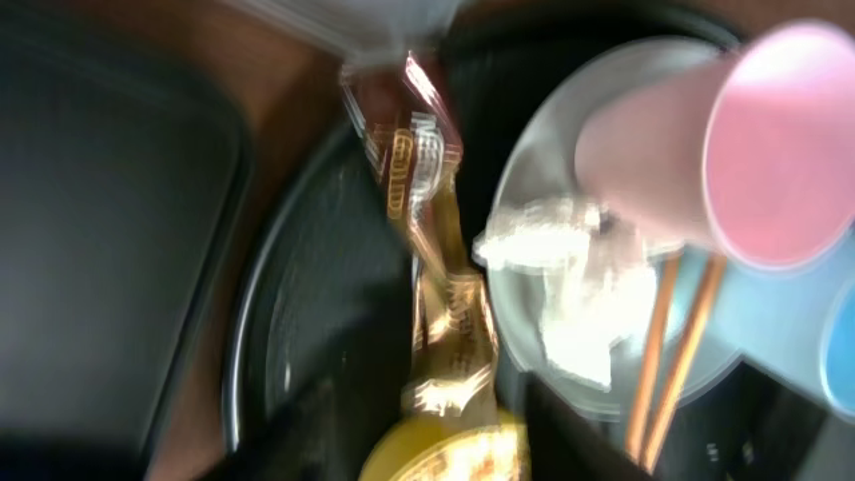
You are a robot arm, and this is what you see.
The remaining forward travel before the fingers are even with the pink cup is 95 mm.
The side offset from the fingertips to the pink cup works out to 122 mm right.
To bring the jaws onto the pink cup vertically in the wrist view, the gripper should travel 36 mm up.
